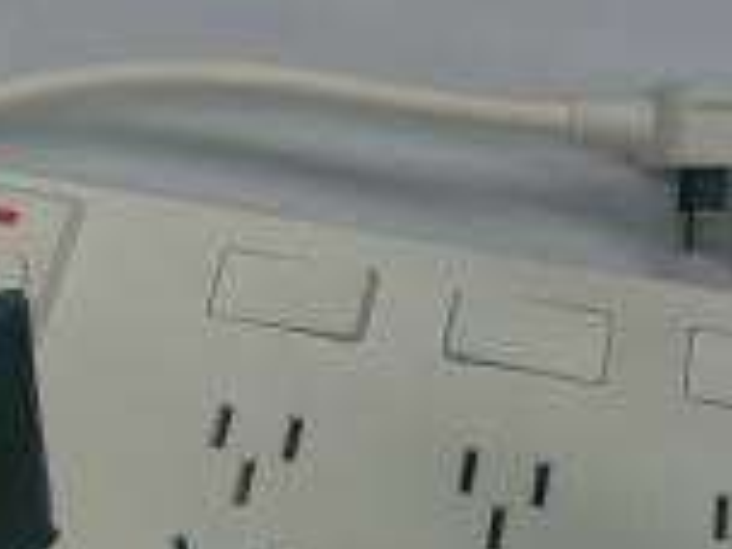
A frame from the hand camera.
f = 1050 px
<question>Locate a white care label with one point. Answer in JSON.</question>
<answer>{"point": null}</answer>
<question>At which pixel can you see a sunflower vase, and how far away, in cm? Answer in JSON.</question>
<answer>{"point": null, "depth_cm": null}</answer>
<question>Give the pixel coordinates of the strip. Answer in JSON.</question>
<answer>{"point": [517, 498]}</answer>
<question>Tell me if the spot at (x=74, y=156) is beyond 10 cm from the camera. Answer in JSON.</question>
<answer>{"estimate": true}</answer>
